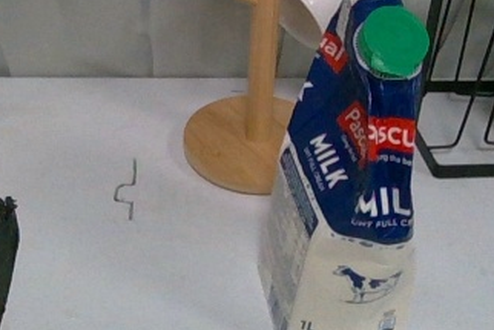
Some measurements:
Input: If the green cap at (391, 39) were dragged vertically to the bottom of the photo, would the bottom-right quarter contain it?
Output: yes
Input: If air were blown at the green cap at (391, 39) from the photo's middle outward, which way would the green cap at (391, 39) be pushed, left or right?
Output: right
